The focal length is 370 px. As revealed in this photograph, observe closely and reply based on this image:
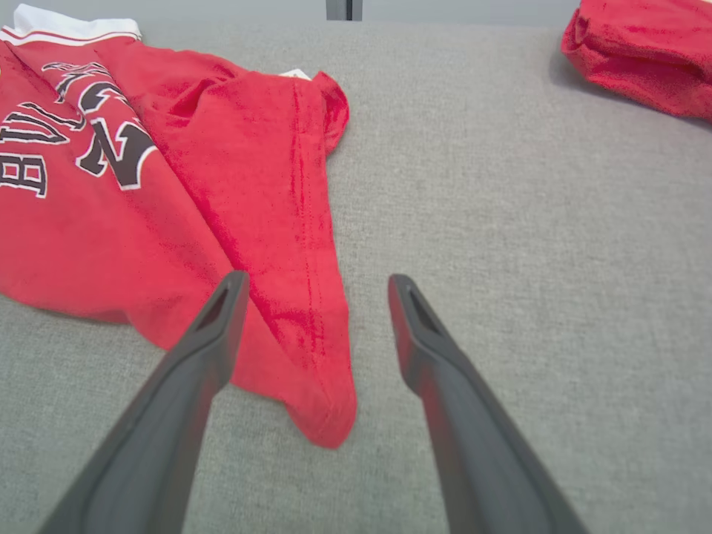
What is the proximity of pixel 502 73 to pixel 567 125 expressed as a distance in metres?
0.074

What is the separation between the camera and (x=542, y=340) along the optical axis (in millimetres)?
165

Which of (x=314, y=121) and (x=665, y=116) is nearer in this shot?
(x=314, y=121)

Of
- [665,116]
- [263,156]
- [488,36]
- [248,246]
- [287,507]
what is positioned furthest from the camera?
[488,36]

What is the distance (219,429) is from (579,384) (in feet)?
0.484

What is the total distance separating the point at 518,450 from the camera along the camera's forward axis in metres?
0.064

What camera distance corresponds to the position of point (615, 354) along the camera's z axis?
162 millimetres

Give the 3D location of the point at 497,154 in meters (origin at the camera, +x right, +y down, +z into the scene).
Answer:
(0.086, -0.069, 0.228)

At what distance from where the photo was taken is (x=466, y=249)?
188mm

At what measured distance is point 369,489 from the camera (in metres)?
0.132

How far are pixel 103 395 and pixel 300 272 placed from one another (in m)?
0.102

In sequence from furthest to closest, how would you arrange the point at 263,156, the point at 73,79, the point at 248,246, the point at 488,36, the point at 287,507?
the point at 488,36 → the point at 73,79 → the point at 263,156 → the point at 248,246 → the point at 287,507

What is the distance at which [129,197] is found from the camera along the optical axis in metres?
0.182

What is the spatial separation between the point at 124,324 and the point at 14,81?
26.6cm

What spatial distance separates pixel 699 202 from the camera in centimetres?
21.4

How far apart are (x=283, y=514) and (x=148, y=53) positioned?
0.333 metres

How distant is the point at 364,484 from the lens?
13.3cm

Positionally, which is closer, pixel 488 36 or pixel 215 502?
pixel 215 502

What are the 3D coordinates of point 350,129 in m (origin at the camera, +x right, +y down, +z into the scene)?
(-0.004, -0.091, 0.238)

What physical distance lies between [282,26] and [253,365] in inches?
14.12

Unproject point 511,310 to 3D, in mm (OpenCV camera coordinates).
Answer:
(70, 20, 172)

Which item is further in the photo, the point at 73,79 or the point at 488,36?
the point at 488,36

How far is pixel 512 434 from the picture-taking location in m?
0.066
